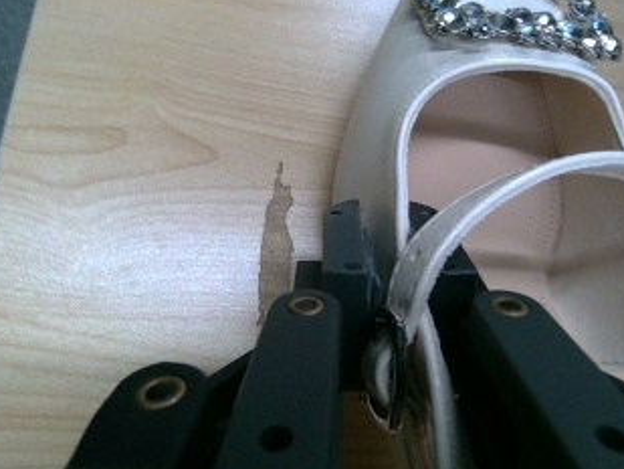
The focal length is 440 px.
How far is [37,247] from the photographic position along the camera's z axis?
11.5 cm

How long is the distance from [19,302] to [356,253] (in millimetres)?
86

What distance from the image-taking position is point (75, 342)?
0.364ft

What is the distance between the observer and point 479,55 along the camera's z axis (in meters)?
0.10

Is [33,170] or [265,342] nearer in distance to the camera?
[265,342]

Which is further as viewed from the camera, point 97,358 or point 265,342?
point 97,358

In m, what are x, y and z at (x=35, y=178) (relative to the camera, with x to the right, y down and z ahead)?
(-0.073, -0.015, 0.119)

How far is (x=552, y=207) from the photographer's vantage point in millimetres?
139

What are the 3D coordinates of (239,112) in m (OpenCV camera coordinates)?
(-0.022, -0.038, 0.137)

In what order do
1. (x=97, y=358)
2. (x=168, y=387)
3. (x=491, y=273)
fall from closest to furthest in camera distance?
(x=168, y=387) → (x=97, y=358) → (x=491, y=273)

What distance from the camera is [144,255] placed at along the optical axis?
0.393 ft

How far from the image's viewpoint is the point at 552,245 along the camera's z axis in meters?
0.14

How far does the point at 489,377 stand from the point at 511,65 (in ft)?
0.24

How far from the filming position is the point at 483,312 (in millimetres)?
71

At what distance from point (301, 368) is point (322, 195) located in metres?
0.08

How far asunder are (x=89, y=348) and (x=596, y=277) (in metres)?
0.14

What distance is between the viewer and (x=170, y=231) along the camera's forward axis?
0.12m
